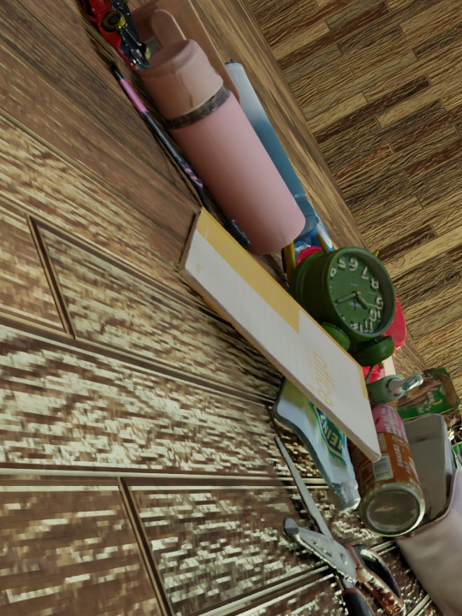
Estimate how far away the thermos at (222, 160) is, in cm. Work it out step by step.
Edges: (161, 49), (284, 246)
True size across the line of sight ≈ 21.4 cm
Size in the image = sqrt((284 - 161)^2 + (246 - 49)^2) = 232 px
Focal length ≈ 790 px
Distance from the camera = focal length * true size / size in the image = 790 * 21.4 / 232 = 72.9 cm
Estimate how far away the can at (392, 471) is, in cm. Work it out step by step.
Edges: (375, 404), (397, 537)
True size across the line of sight ≈ 12.5 cm
Size in the image = sqrt((397 - 375)^2 + (537 - 404)^2) = 135 px
Distance from the camera = focal length * true size / size in the image = 790 * 12.5 / 135 = 73.1 cm
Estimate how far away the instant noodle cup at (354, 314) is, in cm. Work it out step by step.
Edges: (304, 248), (394, 352)
True size across the line of sight ≈ 17.2 cm
Size in the image = sqrt((394 - 304)^2 + (352 - 248)^2) = 138 px
Distance from the camera = focal length * true size / size in the image = 790 * 17.2 / 138 = 98.5 cm
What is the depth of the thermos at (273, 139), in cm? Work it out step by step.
Edges: (238, 62), (311, 234)
True size across the line of sight ≈ 22.0 cm
Size in the image = sqrt((311 - 238)^2 + (234 - 62)^2) = 187 px
Distance from the camera = focal length * true size / size in the image = 790 * 22.0 / 187 = 92.9 cm
